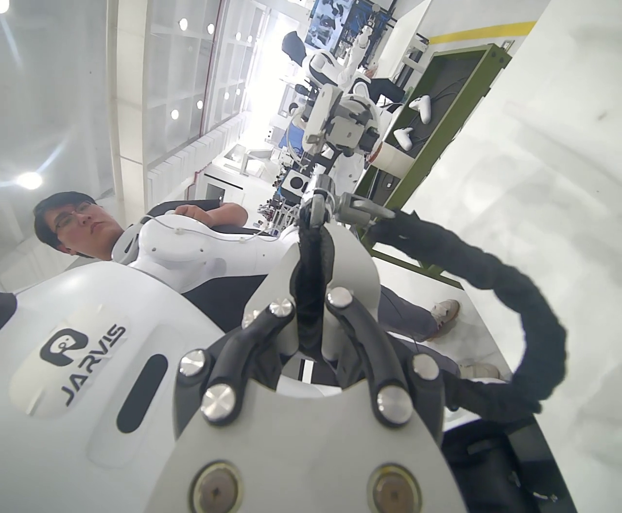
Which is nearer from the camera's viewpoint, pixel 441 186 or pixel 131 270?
pixel 131 270

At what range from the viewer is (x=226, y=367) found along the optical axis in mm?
66

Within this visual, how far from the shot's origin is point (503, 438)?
64.4 cm

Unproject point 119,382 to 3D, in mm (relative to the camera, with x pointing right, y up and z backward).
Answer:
(-165, -116, -190)

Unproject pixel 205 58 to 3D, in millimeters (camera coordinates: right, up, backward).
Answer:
(-2379, 4327, -5030)

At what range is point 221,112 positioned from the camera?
19.665ft

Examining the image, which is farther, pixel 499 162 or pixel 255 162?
pixel 255 162

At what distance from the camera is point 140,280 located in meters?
0.280

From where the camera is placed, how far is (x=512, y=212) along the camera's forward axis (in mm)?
338

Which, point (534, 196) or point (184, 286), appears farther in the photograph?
point (184, 286)

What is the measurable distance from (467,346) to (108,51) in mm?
5626

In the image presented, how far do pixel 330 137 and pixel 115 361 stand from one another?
277mm

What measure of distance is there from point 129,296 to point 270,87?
697.1cm

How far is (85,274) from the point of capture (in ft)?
0.873

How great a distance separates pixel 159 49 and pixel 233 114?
2.470m

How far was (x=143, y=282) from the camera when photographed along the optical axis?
279 mm

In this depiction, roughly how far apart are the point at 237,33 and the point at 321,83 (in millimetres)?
5171

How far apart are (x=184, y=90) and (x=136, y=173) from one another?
215.0 cm

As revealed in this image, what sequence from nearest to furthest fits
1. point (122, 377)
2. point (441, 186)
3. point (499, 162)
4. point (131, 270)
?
1. point (122, 377)
2. point (131, 270)
3. point (499, 162)
4. point (441, 186)

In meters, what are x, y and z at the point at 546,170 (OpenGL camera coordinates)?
(0.333, 0.110, -0.305)

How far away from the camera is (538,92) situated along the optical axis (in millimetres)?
336

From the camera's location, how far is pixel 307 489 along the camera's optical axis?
0.044 meters

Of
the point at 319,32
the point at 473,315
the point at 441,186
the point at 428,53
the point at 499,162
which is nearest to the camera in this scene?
the point at 499,162
